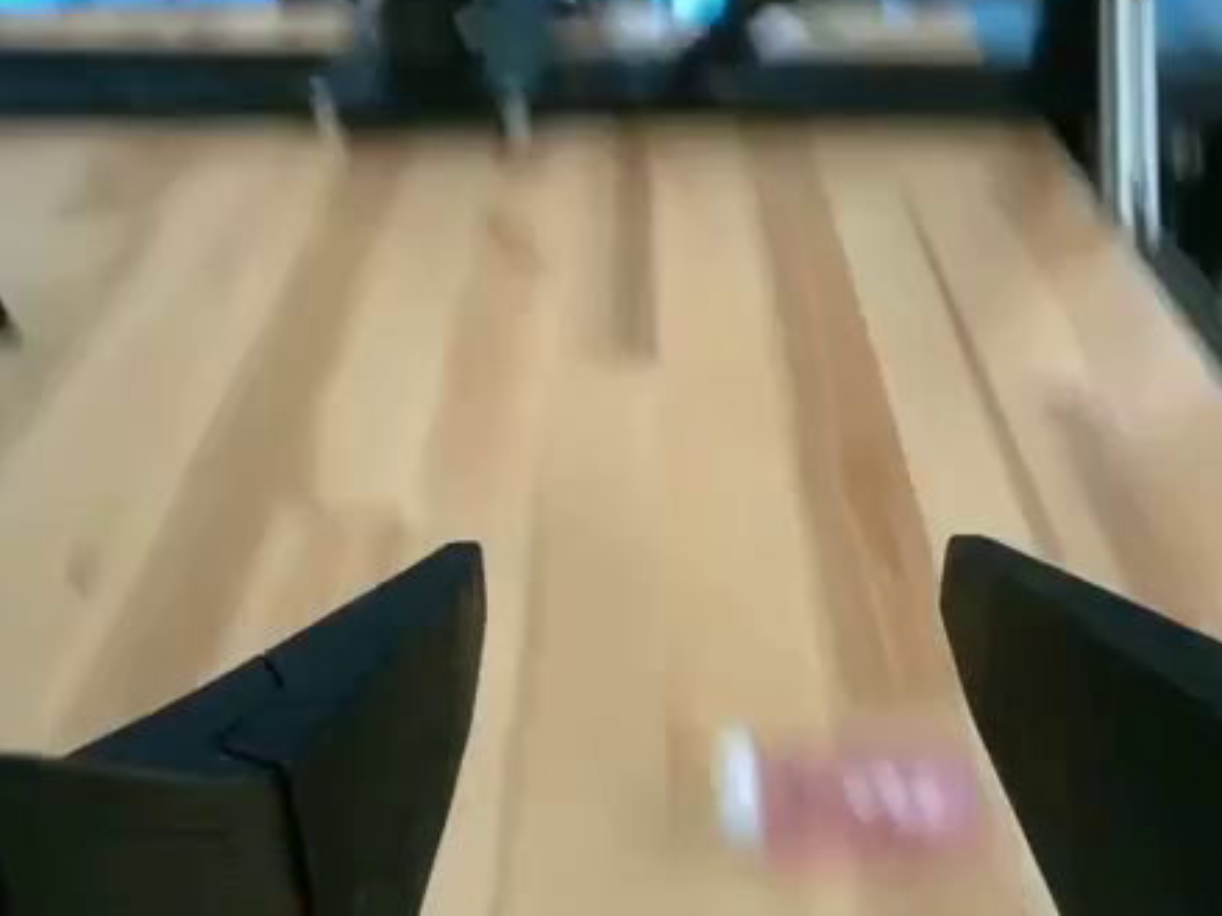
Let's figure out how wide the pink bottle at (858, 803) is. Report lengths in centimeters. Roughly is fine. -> ~3 centimeters
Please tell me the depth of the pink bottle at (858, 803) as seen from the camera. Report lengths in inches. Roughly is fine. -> ~9 inches
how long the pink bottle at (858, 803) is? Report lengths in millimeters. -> ~67 millimeters
